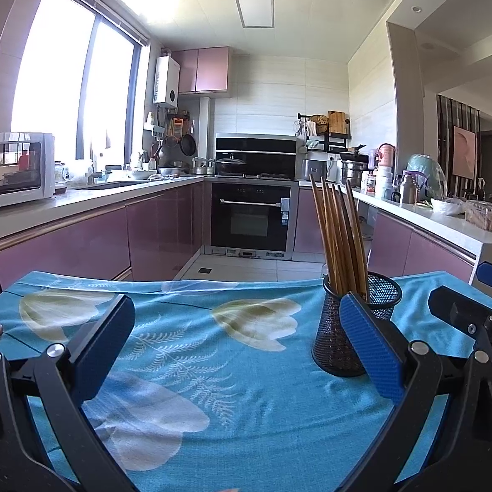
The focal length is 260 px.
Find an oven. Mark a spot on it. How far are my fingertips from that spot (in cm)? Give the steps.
Where the fingertips would meet: at (236, 289), depth ≈ 13.1 cm
Oven: at (253, 214), depth ≈ 247.1 cm
Forward = object depth − fingertip depth = 247.1 − 13.1 = 234.0 cm
Right of the fingertips ≈ 16.7 cm
Down from the fingertips ≈ -11.7 cm
Total distance = √(forward² + right² + down²) = √(234.0² + 16.7² + (-11.7)²) = 234.9 cm
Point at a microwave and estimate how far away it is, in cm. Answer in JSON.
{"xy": [30, 172], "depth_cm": 66.6}
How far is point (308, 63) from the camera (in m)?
2.542
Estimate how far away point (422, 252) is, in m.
0.763
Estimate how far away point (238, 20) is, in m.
1.804
